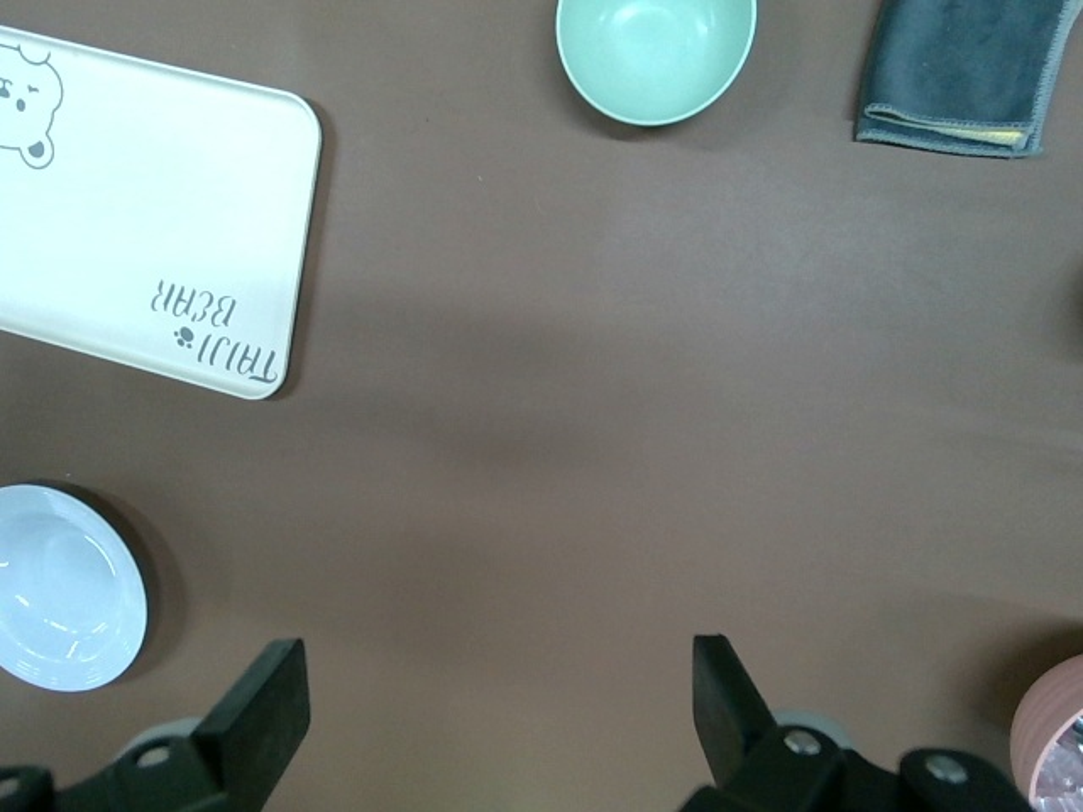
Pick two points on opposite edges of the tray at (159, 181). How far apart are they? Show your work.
Real span ≈ 26.9 cm
Edges: (107, 357), (173, 68)
Span in the image = √((173 − 107)² + (357 − 68)²) = 296 px
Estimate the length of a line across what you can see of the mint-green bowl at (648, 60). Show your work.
Real span ≈ 12.5 cm
Edges: (562, 62), (743, 62)
Span in the image = 743 − 562 = 181 px
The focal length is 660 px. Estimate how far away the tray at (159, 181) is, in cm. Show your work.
Depth = focal length × real span ÷ span in the image = 660 × 26.9 ÷ 296 = 60.0 cm
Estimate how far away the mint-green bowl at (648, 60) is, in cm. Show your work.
Depth = focal length × real span ÷ span in the image = 660 × 12.5 ÷ 181 = 45.6 cm
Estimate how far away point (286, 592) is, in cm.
64.0
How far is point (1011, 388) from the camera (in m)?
0.50
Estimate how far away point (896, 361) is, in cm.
50.8
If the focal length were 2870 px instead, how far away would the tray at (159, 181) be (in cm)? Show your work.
Depth = focal length × real span ÷ span in the image = 2870 × 26.9 ÷ 296 = 260.8 cm
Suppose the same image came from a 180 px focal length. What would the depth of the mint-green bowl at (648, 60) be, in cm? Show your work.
Depth = focal length × real span ÷ span in the image = 180 × 12.5 ÷ 181 = 12.4 cm
